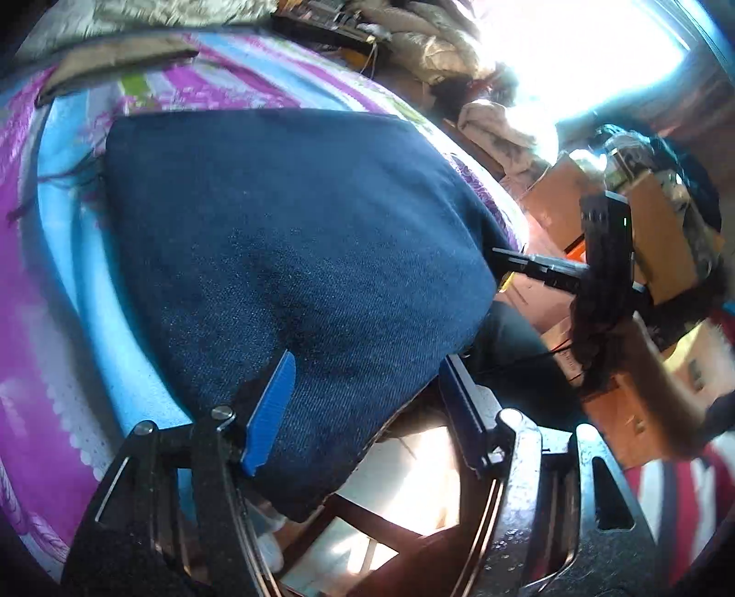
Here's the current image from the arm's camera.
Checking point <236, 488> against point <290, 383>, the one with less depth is point <236, 488>.
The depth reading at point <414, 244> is 18.0 cm.
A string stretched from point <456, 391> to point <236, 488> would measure 7.7 cm.
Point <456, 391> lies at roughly 9.3 cm from the camera.
